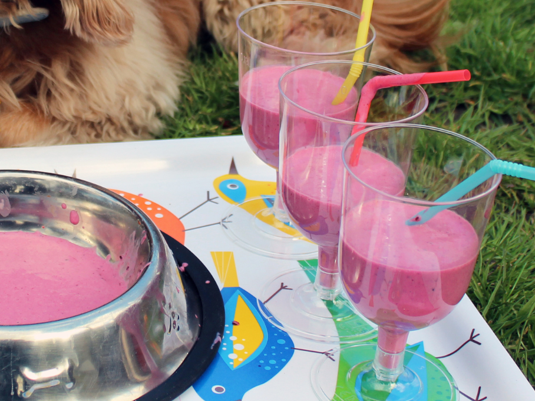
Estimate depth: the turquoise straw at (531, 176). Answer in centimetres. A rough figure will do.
About 41 centimetres.
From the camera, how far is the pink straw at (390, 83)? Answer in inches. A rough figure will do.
About 19 inches.
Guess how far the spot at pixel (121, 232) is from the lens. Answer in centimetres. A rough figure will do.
About 48 centimetres.
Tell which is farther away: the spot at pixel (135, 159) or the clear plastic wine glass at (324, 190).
The spot at pixel (135, 159).
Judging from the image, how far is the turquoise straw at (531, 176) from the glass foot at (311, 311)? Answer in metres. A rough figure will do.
About 0.16 metres.
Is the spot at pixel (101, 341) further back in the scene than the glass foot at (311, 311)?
No.
